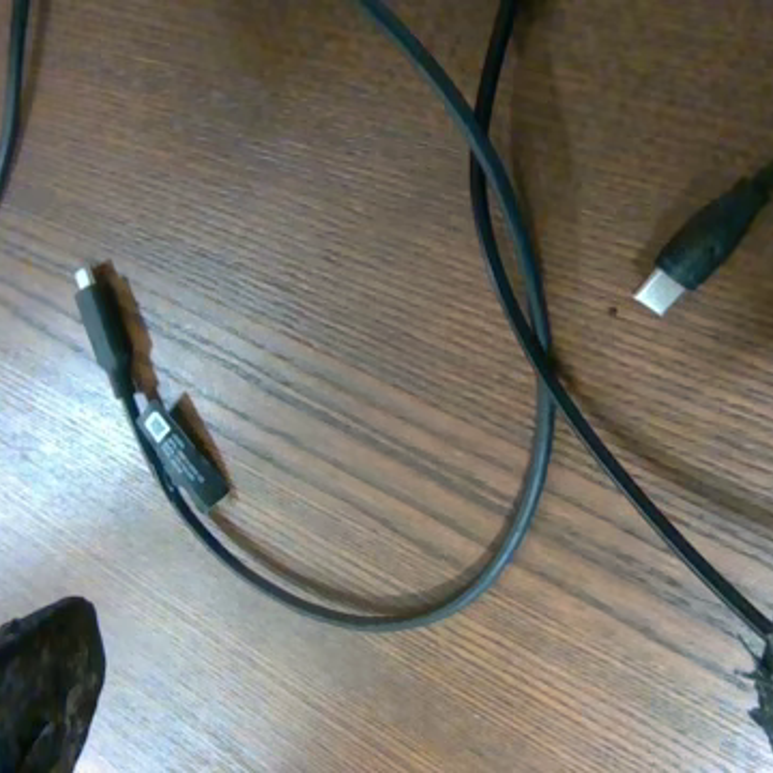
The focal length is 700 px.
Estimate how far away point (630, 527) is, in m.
0.150
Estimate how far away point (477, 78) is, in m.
0.145
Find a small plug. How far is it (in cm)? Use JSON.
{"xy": [698, 248], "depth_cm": 12.7}
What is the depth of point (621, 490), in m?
0.147
